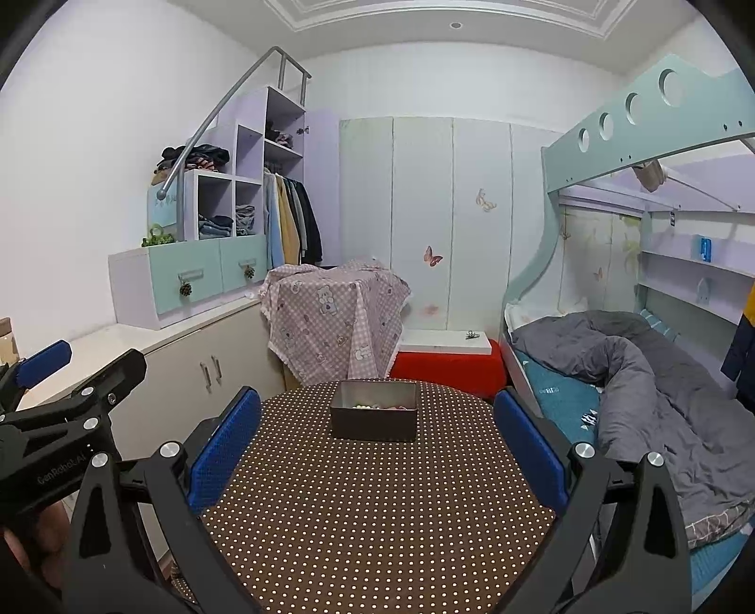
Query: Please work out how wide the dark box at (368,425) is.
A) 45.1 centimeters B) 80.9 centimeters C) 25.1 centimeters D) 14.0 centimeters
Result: D
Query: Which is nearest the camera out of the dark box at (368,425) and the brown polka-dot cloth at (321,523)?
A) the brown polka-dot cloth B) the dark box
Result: A
